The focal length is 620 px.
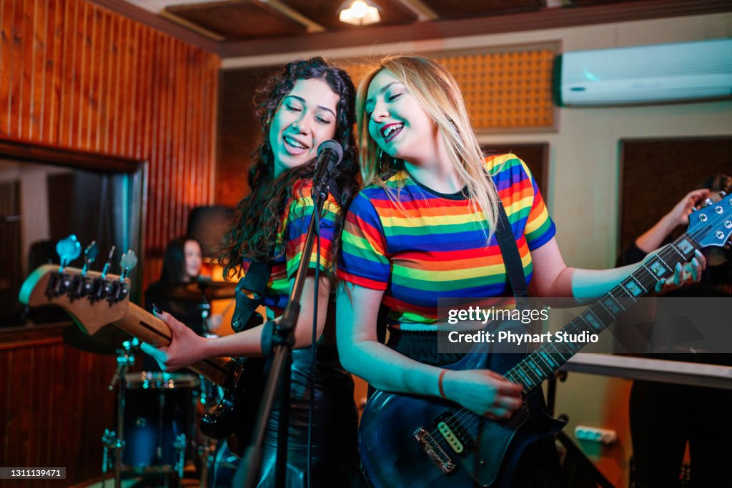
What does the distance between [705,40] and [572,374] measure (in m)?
2.34

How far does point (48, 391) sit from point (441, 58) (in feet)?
11.8

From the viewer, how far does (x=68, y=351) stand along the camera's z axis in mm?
4184

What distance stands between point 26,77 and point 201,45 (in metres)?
1.82

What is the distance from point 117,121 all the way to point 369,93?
10.9 feet

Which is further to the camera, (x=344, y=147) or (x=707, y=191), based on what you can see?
(x=707, y=191)

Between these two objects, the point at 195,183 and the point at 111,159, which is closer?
the point at 111,159

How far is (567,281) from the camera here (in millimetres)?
1699

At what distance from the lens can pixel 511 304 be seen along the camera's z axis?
1.56 meters

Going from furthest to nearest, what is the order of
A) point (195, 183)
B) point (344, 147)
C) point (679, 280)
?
point (195, 183) → point (344, 147) → point (679, 280)

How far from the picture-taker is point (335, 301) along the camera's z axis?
1.74 metres

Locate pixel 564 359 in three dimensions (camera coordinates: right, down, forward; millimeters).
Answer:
(492, 286, 1544)

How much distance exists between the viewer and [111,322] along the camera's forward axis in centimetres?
155

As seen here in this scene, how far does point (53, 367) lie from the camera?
4.07m

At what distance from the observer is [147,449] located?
11.7ft

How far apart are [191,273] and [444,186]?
3164 mm

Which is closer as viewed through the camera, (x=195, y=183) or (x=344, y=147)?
(x=344, y=147)

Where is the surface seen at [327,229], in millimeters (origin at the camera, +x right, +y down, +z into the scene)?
(-104, -38, 1657)

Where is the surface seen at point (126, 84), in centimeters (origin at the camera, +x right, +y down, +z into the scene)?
(-174, -116, 453)

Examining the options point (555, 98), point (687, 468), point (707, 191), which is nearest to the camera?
point (707, 191)

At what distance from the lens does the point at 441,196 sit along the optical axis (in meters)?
1.60

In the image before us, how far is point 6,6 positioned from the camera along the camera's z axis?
3602 mm

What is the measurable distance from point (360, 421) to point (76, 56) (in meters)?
3.54
